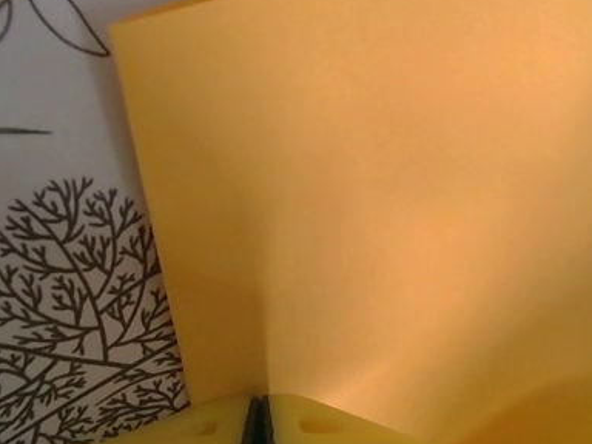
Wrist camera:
Prompt: how to center the jaws on the orange paper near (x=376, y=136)? left or right, up or down, how much
(Unit: meters) Reply in plain English.
Response: That's 0.016 metres to the right and 0.043 metres up.

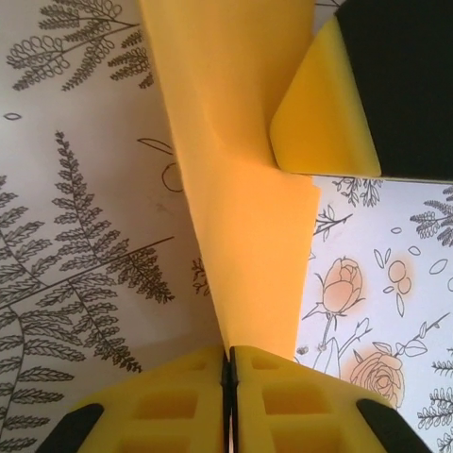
Prompt: how to center the jaws on the orange paper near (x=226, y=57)? left or right, up or down, how much
(Unit: meters) Reply in plain English.
Response: That's 0.001 metres to the left and 0.070 metres up.

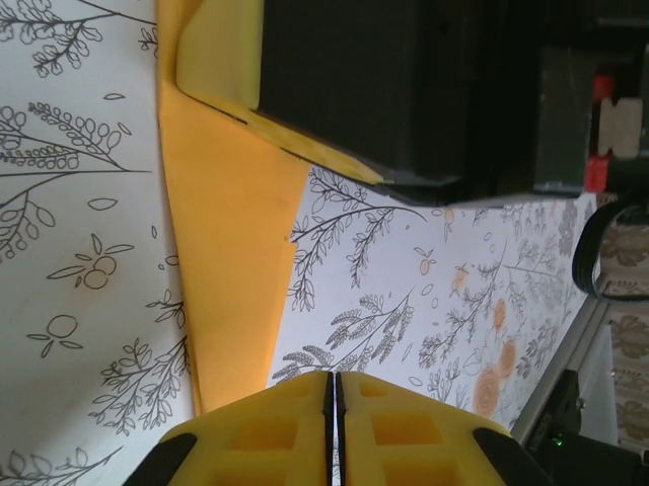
Prompt: how to center the jaws on the orange paper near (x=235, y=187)? left or right, up or down, how much
(Unit: meters) Reply in plain English.
Response: That's 0.031 metres to the left and 0.034 metres up.

